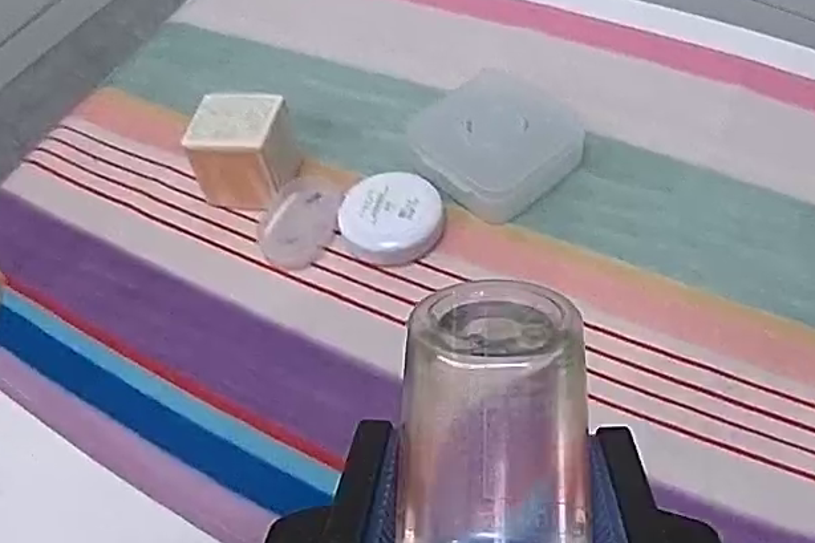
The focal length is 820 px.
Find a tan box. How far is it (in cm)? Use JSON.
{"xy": [239, 141], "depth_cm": 42.9}
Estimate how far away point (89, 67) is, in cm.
133.8
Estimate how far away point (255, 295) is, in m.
0.427
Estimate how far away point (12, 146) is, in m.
1.217
